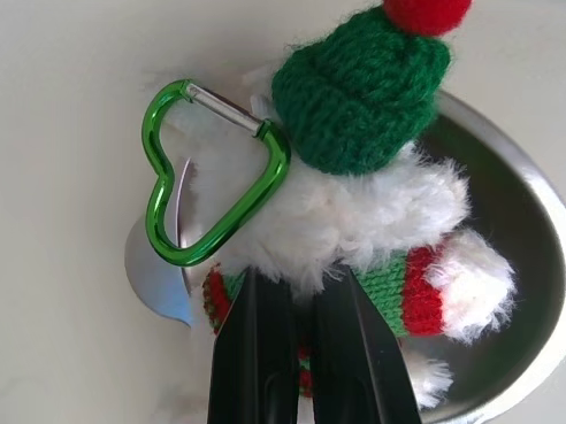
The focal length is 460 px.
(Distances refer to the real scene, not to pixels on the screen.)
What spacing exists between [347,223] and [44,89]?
0.22 m

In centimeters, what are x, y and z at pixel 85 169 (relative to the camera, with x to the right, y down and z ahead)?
(-10.2, -2.2, 23.3)

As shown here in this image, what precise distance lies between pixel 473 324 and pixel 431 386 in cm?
2.7

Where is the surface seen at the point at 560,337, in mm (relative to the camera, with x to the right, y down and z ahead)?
(74, 33, 123)

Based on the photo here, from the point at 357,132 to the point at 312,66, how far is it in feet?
0.05

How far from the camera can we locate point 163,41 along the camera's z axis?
0.23 meters

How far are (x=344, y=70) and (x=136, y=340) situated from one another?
0.19m

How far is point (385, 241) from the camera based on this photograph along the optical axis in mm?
93

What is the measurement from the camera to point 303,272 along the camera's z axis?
0.09m

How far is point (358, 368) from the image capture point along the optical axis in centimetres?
7.3

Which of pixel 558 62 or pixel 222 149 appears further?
pixel 558 62

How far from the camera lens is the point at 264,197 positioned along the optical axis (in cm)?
8.9

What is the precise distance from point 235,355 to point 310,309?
0.02 metres

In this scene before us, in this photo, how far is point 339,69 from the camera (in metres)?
0.08

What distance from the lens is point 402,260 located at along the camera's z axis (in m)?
0.10

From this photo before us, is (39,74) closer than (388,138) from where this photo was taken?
No

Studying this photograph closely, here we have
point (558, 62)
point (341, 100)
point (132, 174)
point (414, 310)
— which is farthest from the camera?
point (132, 174)

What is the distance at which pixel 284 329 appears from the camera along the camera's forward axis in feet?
0.26

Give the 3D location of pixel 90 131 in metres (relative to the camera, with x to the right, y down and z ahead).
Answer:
(-0.100, -0.042, 0.234)

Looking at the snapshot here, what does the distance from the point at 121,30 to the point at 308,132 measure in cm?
19.2

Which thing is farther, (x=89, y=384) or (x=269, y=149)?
(x=89, y=384)

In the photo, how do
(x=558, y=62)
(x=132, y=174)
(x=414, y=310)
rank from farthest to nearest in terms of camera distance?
(x=132, y=174) > (x=558, y=62) > (x=414, y=310)

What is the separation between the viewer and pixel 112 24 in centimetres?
23.4
